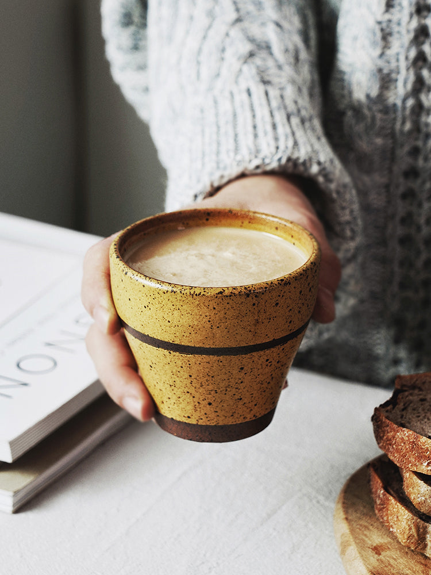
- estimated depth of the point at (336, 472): 19.3 inches
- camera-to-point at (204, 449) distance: 20.0 inches
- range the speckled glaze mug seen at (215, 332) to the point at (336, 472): 6.2 inches
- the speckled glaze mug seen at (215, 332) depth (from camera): 14.6 inches
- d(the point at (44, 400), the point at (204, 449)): 3.7 inches
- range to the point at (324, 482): 19.0 inches
